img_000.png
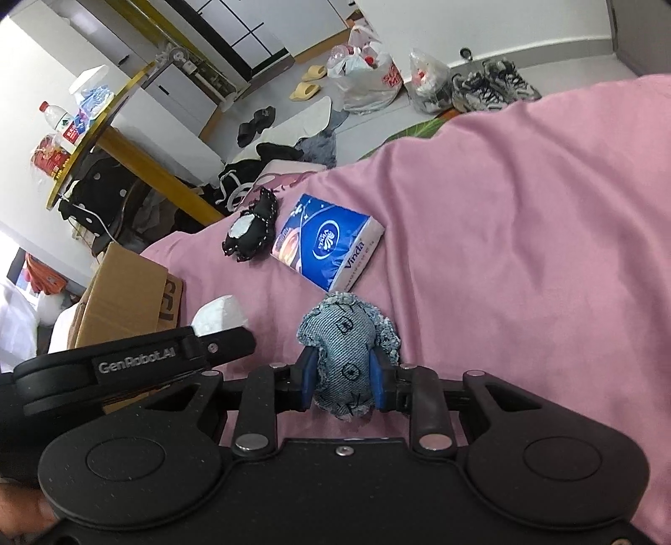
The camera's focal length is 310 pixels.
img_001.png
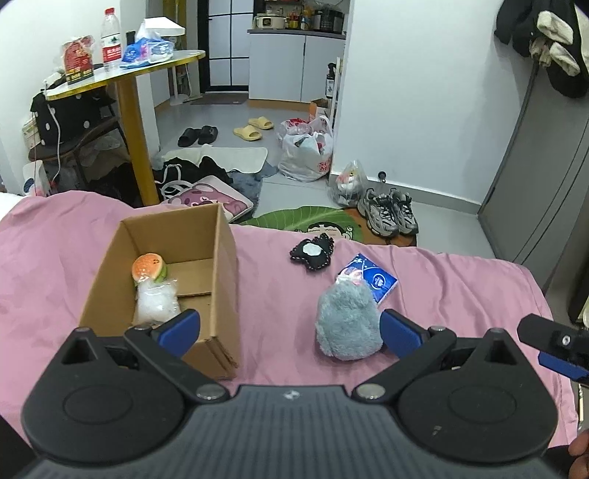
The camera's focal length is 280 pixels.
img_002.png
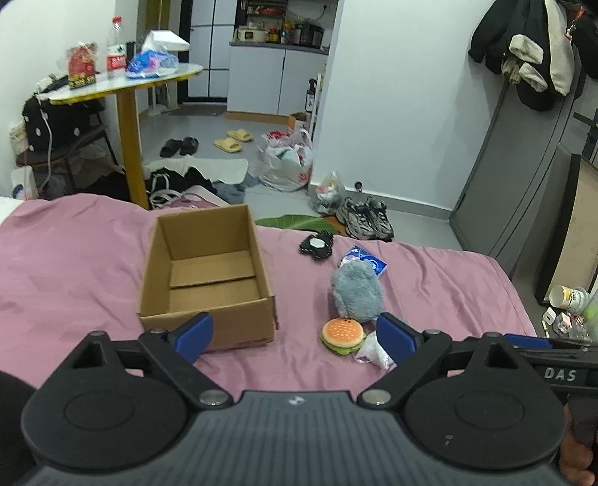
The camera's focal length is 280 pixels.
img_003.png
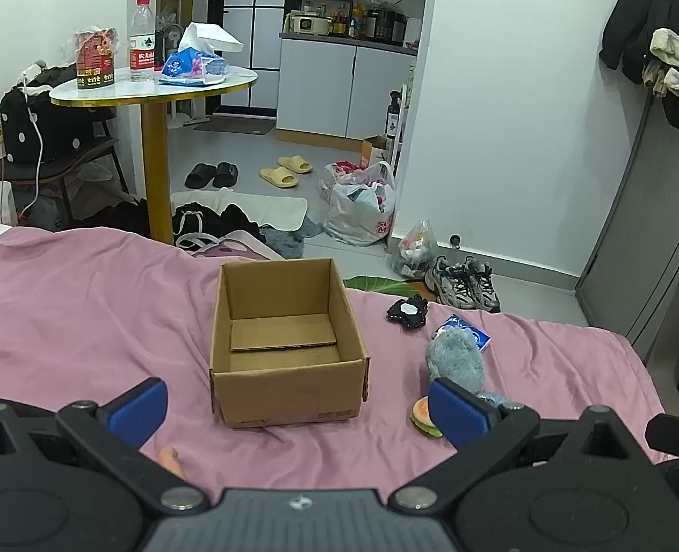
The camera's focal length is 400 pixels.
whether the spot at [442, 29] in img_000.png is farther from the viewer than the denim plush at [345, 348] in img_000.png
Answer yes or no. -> yes
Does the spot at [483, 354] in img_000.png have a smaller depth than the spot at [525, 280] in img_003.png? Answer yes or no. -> yes
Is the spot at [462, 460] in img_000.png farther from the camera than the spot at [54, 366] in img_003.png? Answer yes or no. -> no
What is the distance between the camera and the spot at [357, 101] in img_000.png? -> approx. 109.5 cm
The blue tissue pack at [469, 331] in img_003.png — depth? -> approx. 47.2 cm
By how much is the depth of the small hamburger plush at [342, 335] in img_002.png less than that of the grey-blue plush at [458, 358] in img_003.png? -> 9.4 cm
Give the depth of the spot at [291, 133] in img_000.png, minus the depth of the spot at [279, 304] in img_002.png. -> 95.6 cm
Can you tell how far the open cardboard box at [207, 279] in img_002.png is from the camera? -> approx. 43.3 cm
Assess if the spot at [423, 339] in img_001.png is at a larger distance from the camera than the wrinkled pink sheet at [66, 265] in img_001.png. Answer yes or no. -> no
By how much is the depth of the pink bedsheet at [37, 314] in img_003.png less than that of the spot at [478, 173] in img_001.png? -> 69.8 cm
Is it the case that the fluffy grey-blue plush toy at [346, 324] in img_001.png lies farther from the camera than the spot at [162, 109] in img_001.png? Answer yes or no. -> no
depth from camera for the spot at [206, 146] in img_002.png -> approx. 188.1 cm
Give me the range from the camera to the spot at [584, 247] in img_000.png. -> approx. 11.8 cm
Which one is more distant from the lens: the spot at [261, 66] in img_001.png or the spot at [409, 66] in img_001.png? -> the spot at [261, 66] in img_001.png
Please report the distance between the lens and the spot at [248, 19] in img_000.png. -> approx. 195.4 cm
